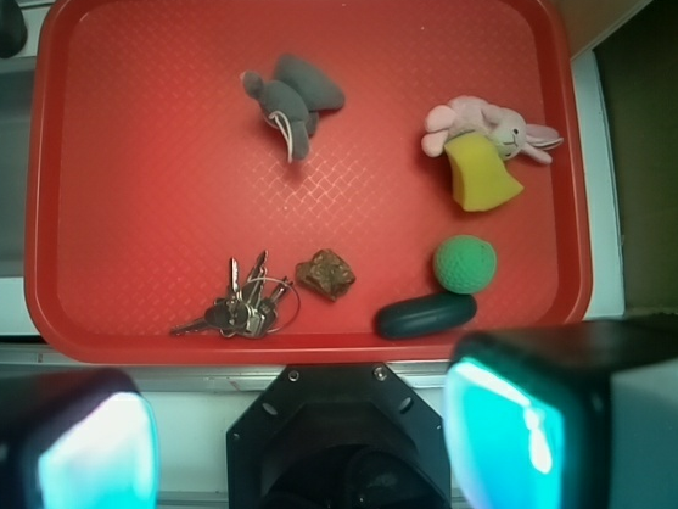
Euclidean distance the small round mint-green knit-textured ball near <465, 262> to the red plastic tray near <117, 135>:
0.28m
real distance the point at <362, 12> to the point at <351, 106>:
0.08m
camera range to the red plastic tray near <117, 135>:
0.30m
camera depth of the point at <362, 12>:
0.32m
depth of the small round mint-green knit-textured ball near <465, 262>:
0.28m
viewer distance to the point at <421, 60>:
0.33m
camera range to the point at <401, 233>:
0.31m
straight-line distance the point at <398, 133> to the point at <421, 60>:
0.07m
